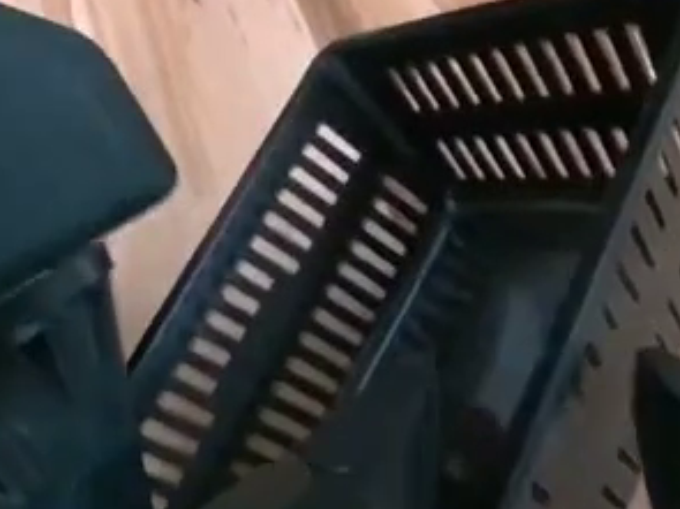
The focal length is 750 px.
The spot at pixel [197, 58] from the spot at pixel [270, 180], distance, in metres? About 0.127 metres, straight-line.
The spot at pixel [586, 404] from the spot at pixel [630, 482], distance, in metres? About 0.033 metres, straight-line.
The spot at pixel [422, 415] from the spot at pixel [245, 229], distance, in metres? About 0.108 metres, straight-line.
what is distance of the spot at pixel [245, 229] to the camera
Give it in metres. The spot at pixel [245, 229] sits about 0.185 metres away.
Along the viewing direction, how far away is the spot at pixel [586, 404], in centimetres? It's 11.5 centimetres away.
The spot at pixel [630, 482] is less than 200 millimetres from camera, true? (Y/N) Y
